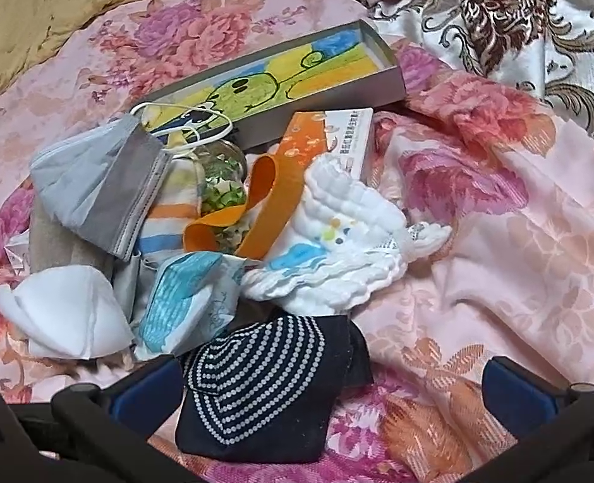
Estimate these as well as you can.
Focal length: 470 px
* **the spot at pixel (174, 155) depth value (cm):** 33.3
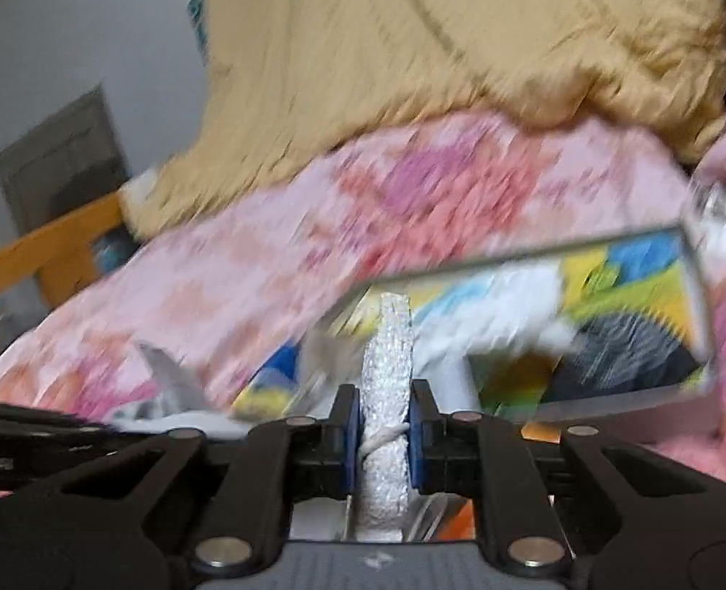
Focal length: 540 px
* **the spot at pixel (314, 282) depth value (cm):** 65.2
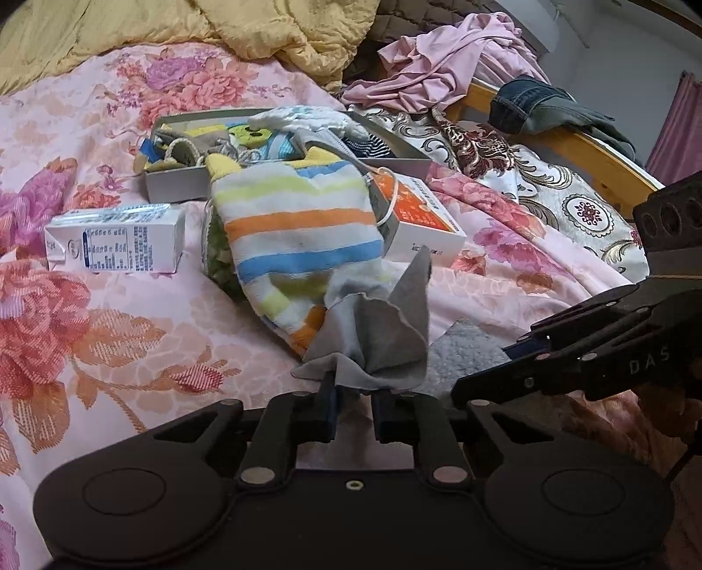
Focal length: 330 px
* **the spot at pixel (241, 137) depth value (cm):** 43.1
